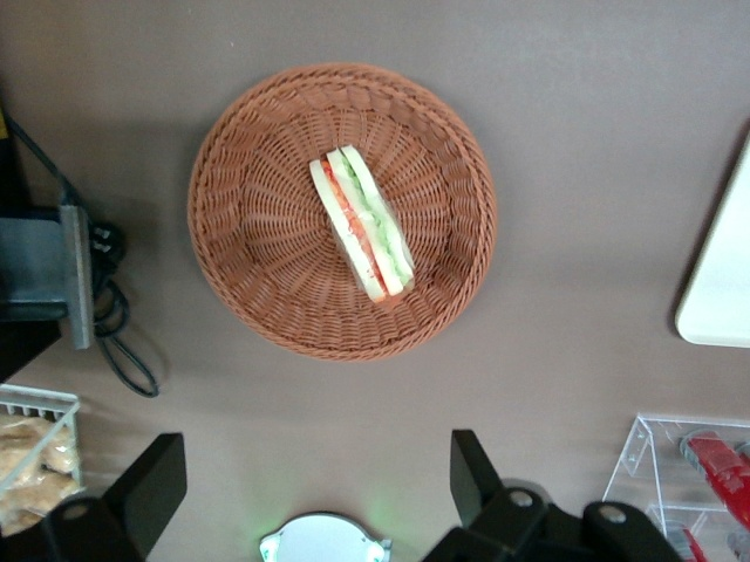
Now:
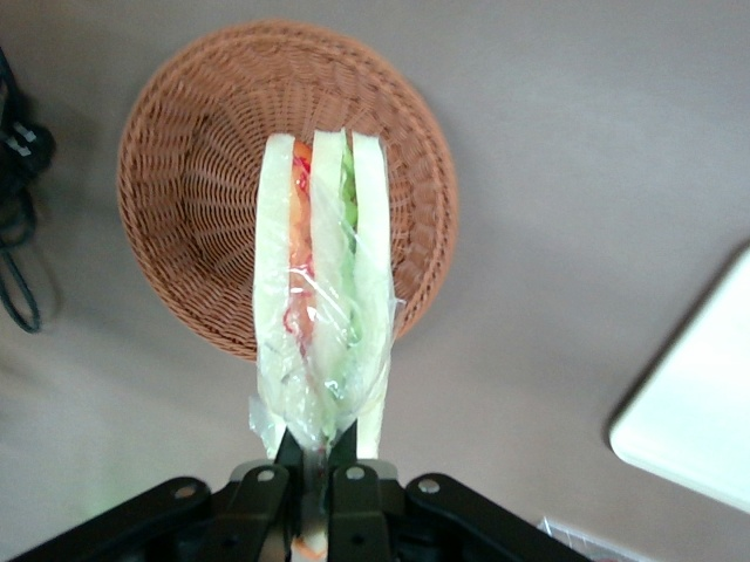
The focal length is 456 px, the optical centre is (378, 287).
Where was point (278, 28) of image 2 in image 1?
[293, 75]
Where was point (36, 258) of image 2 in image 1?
[136, 333]
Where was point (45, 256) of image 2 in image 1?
[143, 330]
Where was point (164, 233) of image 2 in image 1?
[242, 277]
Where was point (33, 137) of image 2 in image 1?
[108, 233]
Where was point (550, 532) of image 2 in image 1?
[645, 425]
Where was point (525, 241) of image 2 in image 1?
[552, 182]
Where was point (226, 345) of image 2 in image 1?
[325, 355]
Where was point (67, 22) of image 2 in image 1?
[106, 128]
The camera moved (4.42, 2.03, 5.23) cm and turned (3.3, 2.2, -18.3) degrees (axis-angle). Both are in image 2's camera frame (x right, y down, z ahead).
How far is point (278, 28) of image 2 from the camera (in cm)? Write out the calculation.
Same point in image 1: (293, 75)
Lens distortion: small
Corrected for the turn = (293, 75) rotated by (-3.3, -2.2, 18.3) degrees = (343, 87)
Parallax in x = 343 - 278 = 65 px
Pixels from centre = 343 - 378 = -35 px
Depth = (focal length * move right - pixels from centre * move ahead) / parallax = (456 * 4.42 - (-35) * 5.23) / 65 = (2015.52 - (-183.05)) / 65 = 2198.57 / 65 = 33.8 cm
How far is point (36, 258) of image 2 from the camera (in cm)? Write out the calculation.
Same point in image 1: (136, 333)
Lens distortion: small
Corrected for the turn = (136, 333) rotated by (-3.3, -2.2, 18.3) degrees = (106, 277)
Parallax in x = 106 - 36 = 70 px
Pixels from centre = 106 - 378 = -272 px
Depth = (focal length * move right - pixels from centre * move ahead) / parallax = (456 * 4.42 - (-272) * 5.23) / 70 = (2015.52 - (-1422.56)) / 70 = 3438.08 / 70 = 49.1 cm
